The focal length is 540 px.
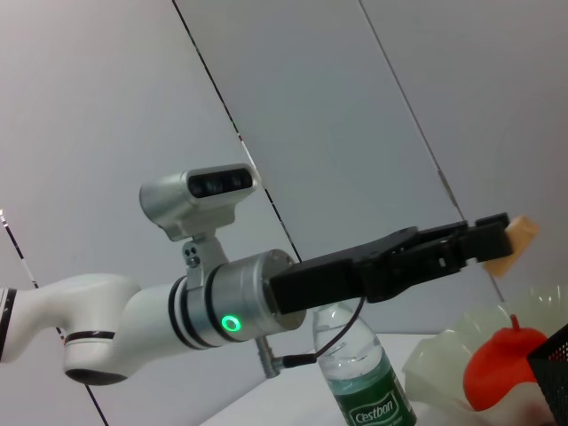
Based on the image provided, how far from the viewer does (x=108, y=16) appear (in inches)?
36.06

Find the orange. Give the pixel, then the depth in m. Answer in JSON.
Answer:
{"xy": [502, 366], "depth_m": 0.449}

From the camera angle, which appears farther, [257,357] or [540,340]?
[257,357]

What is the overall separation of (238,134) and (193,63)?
0.147 m

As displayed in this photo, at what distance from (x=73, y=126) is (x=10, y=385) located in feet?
1.305

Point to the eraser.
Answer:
(517, 237)

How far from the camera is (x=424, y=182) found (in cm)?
65.4

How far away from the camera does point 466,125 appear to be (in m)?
0.572

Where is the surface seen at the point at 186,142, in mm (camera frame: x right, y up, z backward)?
(-179, 124, -934)

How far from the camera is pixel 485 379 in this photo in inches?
17.57

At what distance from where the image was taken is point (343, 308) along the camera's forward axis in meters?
0.490

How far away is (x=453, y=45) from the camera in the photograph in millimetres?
546

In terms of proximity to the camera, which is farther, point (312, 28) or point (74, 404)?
point (74, 404)

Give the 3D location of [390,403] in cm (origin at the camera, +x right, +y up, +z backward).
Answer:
(8.6, -16.3, -46.6)

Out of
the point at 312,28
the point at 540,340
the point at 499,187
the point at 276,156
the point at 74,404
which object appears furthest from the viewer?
the point at 276,156

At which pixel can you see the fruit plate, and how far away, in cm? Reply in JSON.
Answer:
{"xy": [444, 367], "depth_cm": 54.9}

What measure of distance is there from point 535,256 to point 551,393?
281mm

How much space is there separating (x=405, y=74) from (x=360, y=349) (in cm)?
31.7

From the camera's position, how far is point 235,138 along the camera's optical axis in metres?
0.973

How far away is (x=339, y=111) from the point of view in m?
0.728
